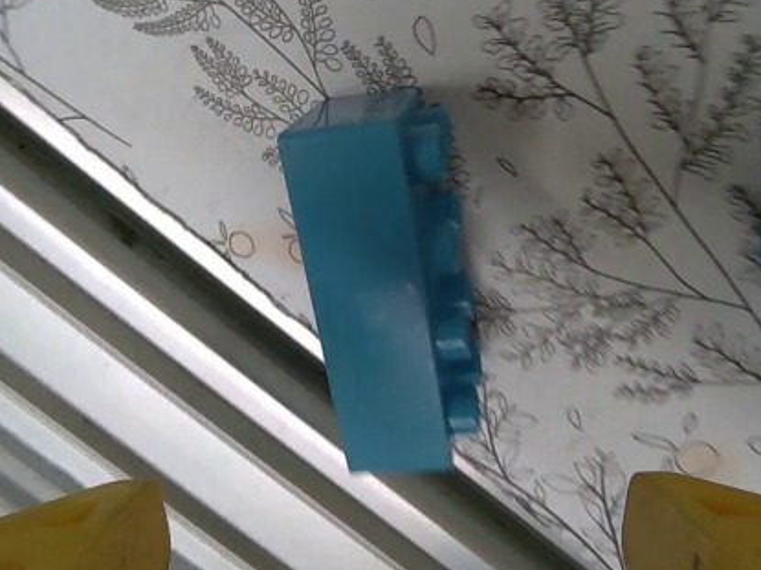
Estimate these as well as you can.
> Leave the rightmost of the two items and take the other. Which one gets taken, the aluminium rail at column 54, row 292 or the blue lego at column 384, row 283?
the aluminium rail
> Moving the blue lego at column 384, row 283 only sideways to close the gap with the aluminium rail at column 54, row 292, does it go right or left?
left
